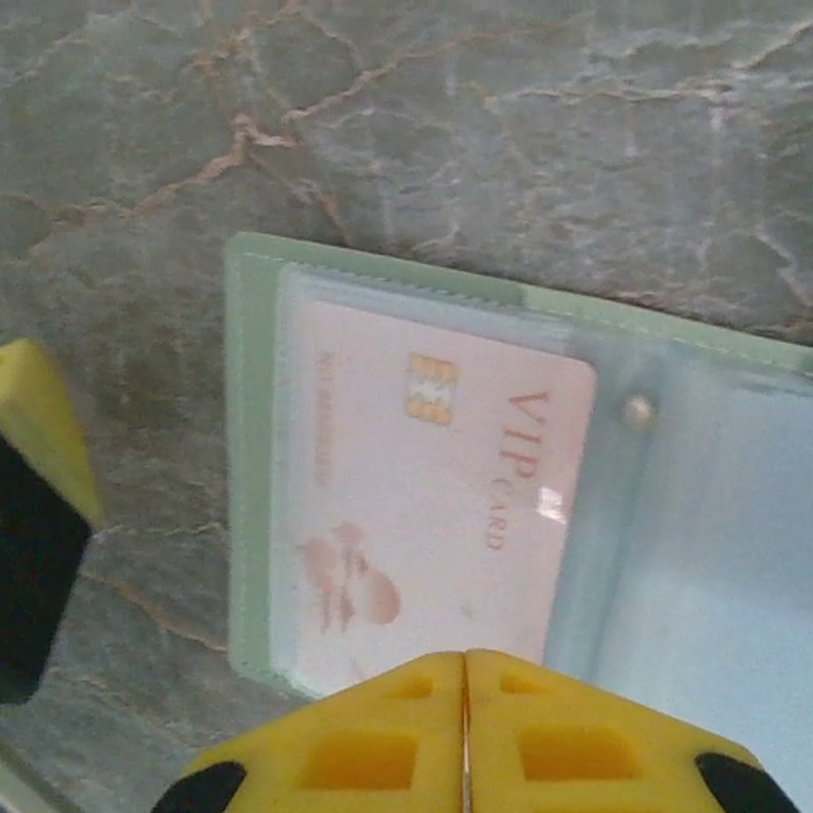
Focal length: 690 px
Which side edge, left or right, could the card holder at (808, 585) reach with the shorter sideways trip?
right
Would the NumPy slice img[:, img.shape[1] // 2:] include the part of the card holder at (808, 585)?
yes
